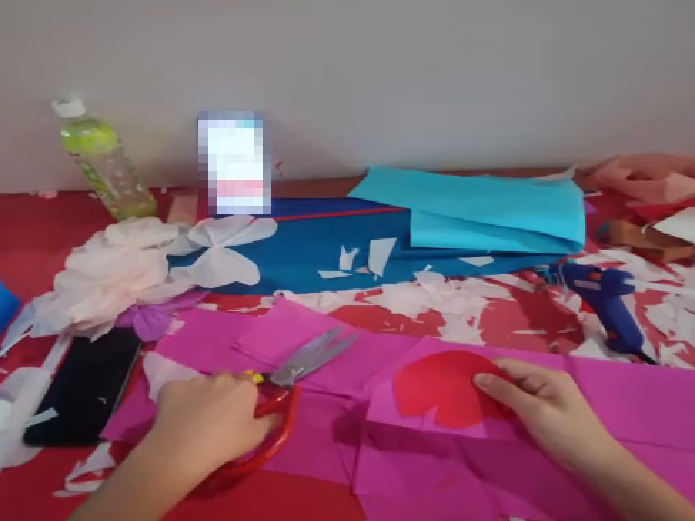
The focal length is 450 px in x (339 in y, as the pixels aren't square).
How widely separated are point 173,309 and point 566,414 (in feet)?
1.260

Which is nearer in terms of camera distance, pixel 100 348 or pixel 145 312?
pixel 145 312

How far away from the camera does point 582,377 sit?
0.426 m

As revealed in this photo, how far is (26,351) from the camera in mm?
460

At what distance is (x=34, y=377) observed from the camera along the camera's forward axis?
414mm

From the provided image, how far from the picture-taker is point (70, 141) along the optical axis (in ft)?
1.649

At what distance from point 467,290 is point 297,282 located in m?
0.188

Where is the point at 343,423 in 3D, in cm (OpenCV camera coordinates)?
(-0.4, 18.6, 38.5)

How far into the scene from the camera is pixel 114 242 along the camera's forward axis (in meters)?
0.531

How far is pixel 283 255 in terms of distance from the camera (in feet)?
1.735

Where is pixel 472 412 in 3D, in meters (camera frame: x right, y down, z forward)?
(0.094, 0.153, 0.348)

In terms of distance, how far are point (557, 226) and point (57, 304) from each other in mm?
570

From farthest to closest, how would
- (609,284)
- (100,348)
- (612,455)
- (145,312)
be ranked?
1. (100,348)
2. (145,312)
3. (609,284)
4. (612,455)

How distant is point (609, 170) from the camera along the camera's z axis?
25.09 inches

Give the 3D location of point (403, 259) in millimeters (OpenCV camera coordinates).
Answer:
(65, -2, 535)

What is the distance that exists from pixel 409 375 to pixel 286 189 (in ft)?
1.274

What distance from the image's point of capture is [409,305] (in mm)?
485

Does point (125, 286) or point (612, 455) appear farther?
point (125, 286)

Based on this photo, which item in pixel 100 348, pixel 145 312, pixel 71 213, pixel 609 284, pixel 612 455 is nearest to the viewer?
pixel 612 455

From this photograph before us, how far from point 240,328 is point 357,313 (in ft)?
0.414

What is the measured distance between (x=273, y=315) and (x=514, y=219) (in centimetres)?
32.4

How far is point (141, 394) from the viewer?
400 mm

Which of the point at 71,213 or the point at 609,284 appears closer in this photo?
the point at 609,284
